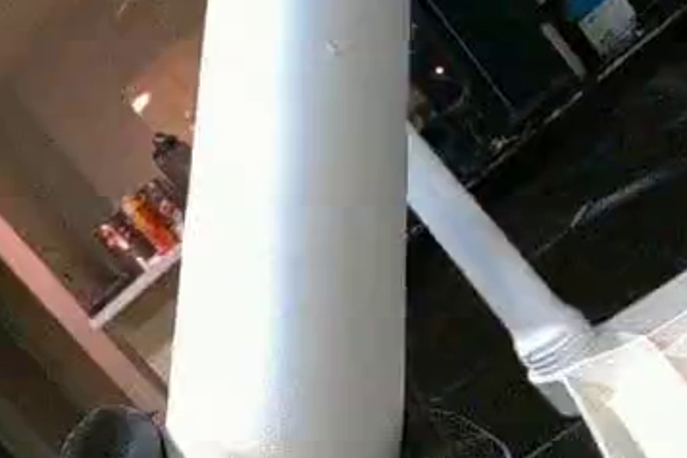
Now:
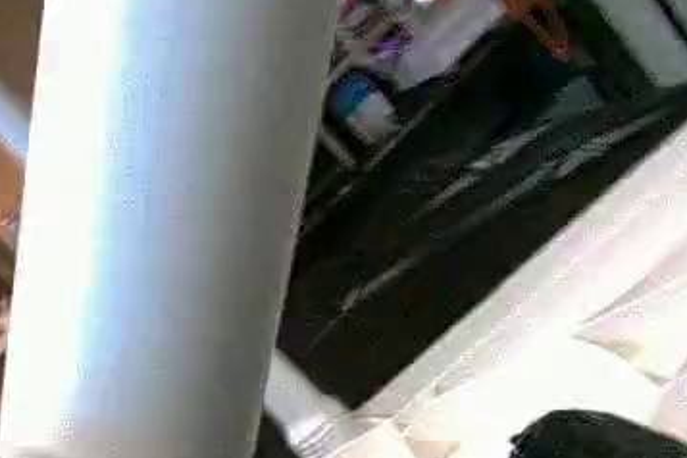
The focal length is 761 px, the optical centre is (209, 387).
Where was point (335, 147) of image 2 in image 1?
[566, 52]
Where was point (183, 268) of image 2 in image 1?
moved
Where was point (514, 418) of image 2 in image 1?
out of view
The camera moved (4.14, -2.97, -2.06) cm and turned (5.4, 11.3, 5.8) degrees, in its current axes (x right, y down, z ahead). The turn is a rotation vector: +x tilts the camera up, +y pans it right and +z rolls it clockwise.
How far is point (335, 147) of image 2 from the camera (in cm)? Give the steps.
Same point in image 1: (566, 52)
Lens distortion: too large to triangulate
Estimated depth ≈ 127.5 cm
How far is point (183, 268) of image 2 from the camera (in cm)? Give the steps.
Same point in image 1: it moved, so can't triangulate
Estimated depth ≈ 7.9 cm
